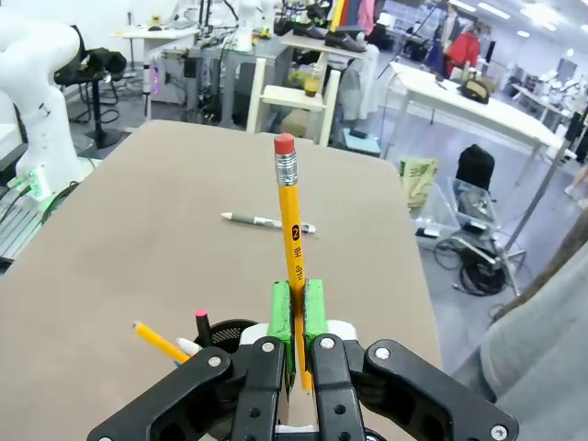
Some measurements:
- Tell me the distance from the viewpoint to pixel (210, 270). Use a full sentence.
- Seen from the camera, pixel (210, 270) lies at a depth of 41.7 centimetres.
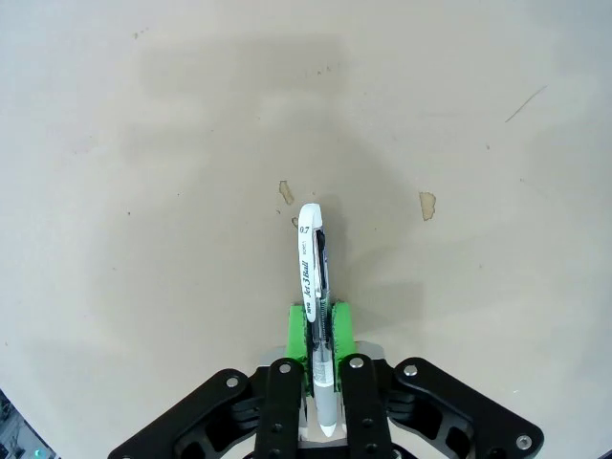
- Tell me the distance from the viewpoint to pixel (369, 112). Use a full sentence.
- Seen from the camera, pixel (369, 112) lies at a depth of 12.4 centimetres.
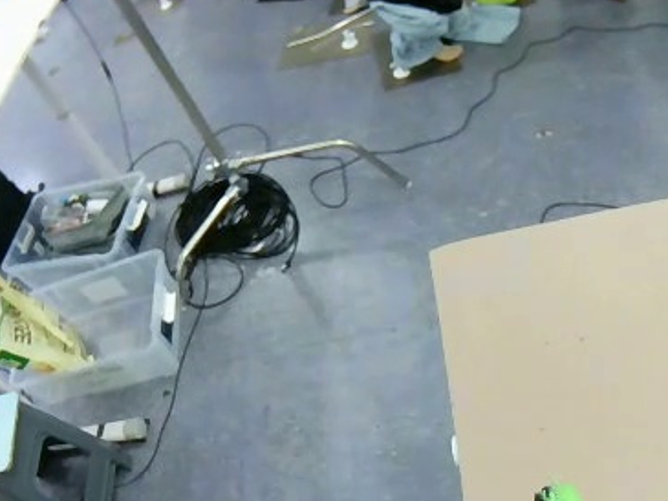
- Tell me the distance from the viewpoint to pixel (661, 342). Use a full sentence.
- Seen from the camera, pixel (661, 342) lies at a depth of 55.2 centimetres.
